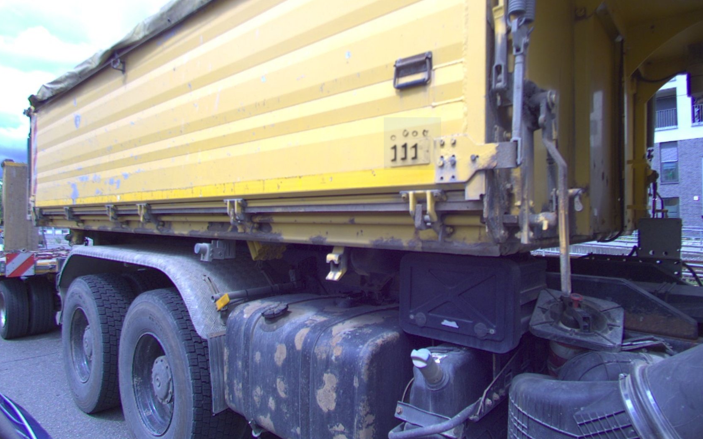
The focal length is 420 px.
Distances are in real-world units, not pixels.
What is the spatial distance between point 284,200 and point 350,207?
30 centimetres

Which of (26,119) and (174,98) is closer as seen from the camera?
(174,98)

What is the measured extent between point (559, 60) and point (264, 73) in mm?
989

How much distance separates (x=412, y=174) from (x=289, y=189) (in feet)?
1.93

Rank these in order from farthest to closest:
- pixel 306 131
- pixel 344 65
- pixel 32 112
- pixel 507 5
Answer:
pixel 32 112
pixel 306 131
pixel 344 65
pixel 507 5

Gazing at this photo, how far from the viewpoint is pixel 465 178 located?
3.64 feet

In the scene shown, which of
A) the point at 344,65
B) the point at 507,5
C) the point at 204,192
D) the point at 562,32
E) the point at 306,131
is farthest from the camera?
the point at 204,192

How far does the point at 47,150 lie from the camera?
372cm

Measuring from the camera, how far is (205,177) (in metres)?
2.06

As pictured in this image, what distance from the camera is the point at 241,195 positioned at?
5.39 feet

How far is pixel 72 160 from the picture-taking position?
3247mm

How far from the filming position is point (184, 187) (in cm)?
207

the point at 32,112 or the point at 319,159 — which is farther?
the point at 32,112

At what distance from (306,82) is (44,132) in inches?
137

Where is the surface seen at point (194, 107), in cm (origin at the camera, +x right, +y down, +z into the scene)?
(-65, -45, 173)

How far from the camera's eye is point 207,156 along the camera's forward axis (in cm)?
169

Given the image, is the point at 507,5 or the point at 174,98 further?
the point at 174,98

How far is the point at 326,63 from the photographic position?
4.66ft

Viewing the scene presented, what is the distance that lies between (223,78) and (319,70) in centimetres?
38

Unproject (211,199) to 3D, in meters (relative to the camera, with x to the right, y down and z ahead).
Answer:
(-0.81, -0.11, 2.42)

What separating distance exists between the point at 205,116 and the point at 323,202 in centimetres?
62

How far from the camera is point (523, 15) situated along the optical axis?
1009 millimetres

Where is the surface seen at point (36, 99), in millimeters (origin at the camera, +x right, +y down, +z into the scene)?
(-2961, -1102, 3962)
